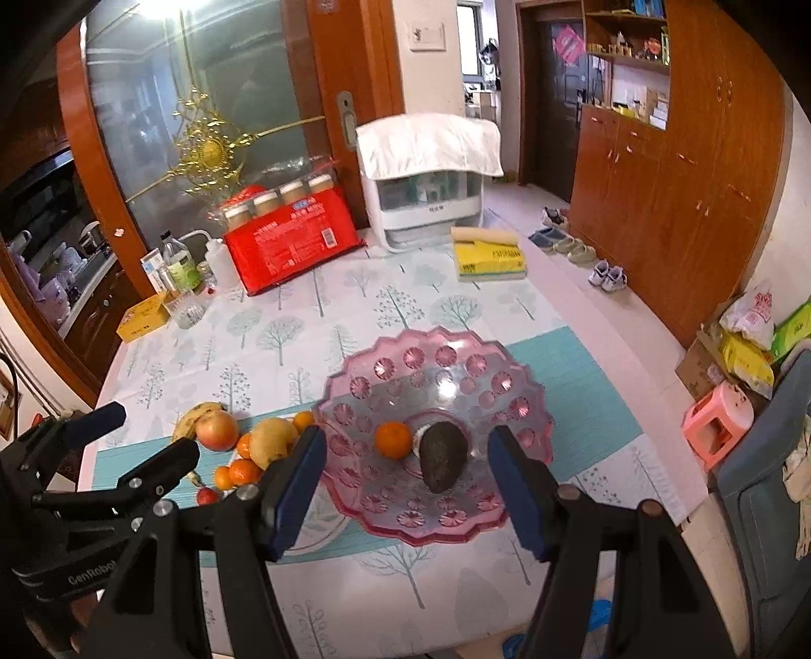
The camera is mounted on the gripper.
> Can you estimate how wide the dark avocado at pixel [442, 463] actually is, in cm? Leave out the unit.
5.5
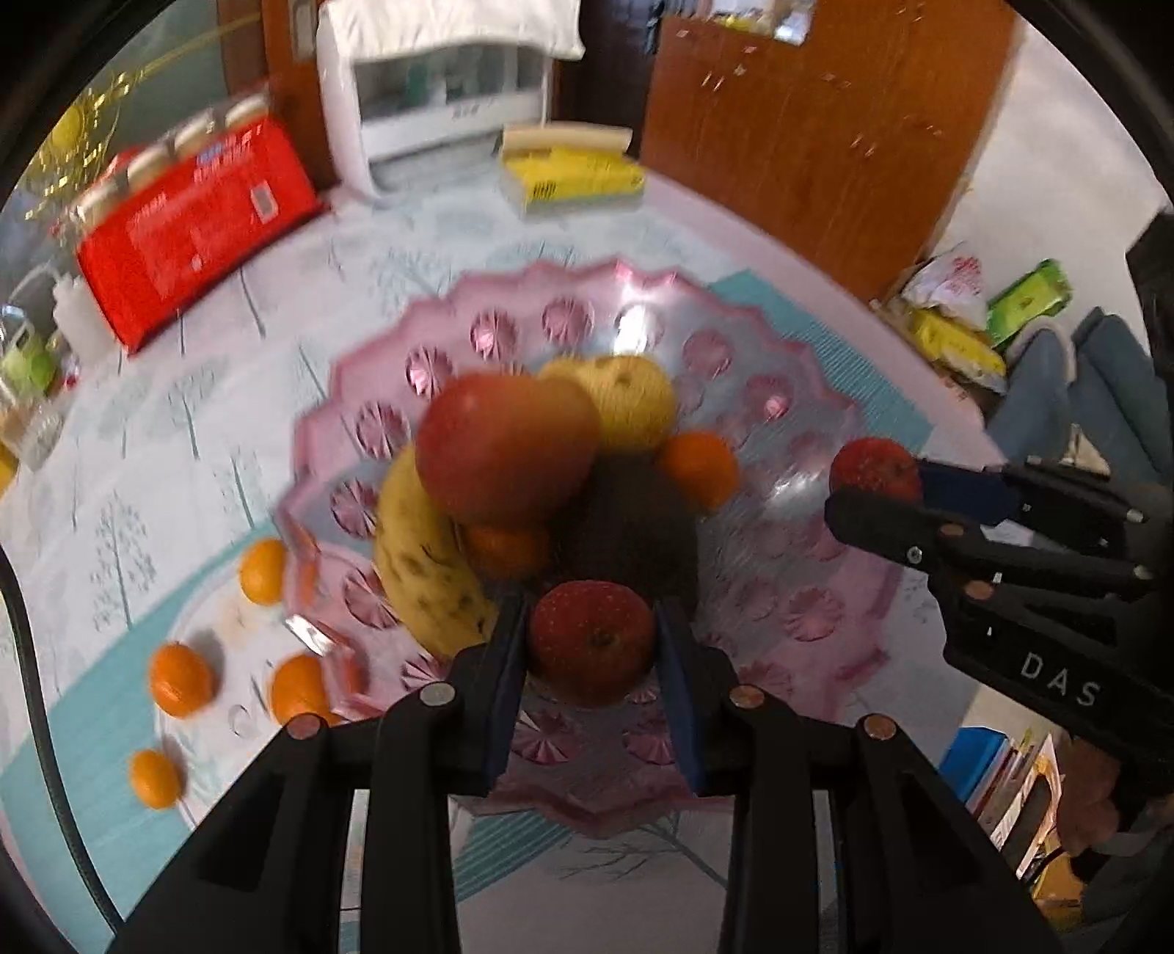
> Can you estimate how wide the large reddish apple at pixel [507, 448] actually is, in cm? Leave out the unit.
6.5
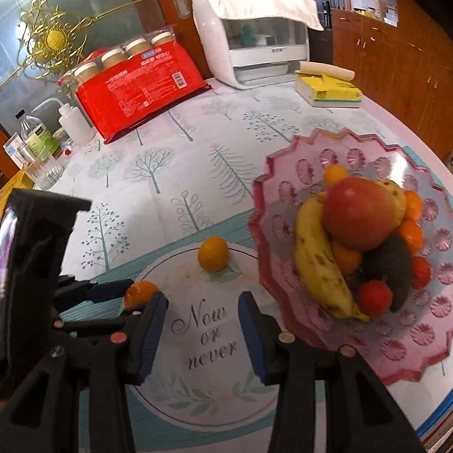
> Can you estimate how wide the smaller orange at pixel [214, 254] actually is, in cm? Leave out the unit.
3.2
